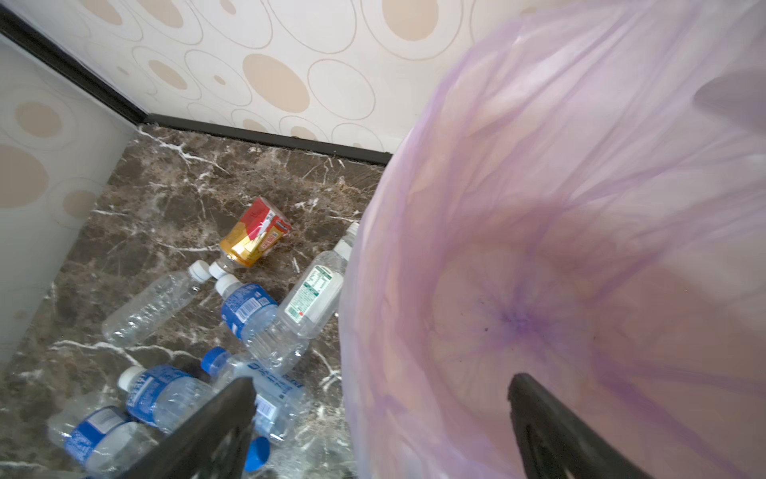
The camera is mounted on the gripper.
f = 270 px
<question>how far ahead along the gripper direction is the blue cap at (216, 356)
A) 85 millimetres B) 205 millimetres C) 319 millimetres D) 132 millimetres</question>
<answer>B)</answer>
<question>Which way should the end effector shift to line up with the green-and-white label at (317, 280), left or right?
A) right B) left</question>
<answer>B)</answer>
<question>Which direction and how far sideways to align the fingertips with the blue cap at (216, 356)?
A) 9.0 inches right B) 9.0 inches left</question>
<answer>B)</answer>
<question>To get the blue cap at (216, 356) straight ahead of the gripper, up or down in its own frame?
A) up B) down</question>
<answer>B)</answer>
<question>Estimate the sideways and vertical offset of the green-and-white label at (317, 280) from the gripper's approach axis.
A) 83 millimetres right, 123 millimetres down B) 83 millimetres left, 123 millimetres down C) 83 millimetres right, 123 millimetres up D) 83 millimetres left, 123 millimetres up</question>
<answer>B)</answer>
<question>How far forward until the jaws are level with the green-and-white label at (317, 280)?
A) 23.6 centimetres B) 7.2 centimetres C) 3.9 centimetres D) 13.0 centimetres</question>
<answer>A)</answer>
